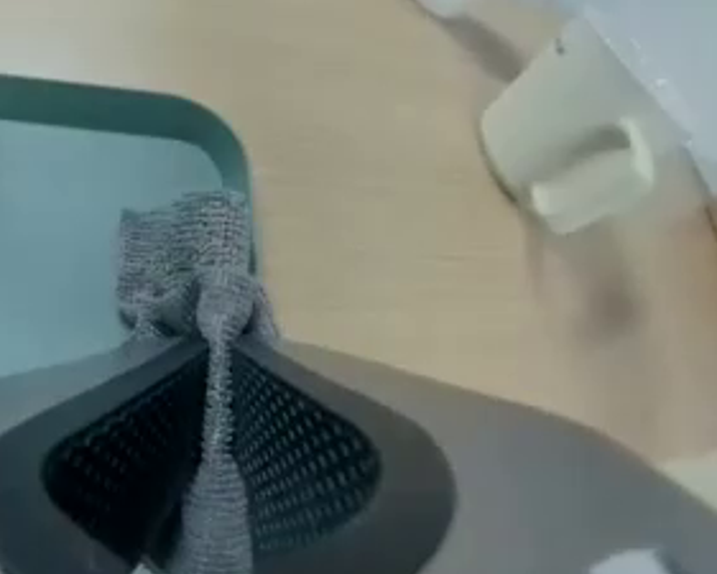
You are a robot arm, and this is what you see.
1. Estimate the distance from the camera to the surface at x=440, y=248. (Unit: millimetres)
Somewhere near 190 mm.
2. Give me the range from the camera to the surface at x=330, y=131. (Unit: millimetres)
It's 179 mm away.
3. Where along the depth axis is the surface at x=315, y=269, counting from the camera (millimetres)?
Somewhere near 153 mm.
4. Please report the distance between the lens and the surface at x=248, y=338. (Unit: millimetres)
Estimated at 111 mm.
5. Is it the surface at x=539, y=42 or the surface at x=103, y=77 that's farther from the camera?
The surface at x=539, y=42 sits farther back.
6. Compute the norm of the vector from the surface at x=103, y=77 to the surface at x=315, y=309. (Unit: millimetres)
Close to 138 mm.
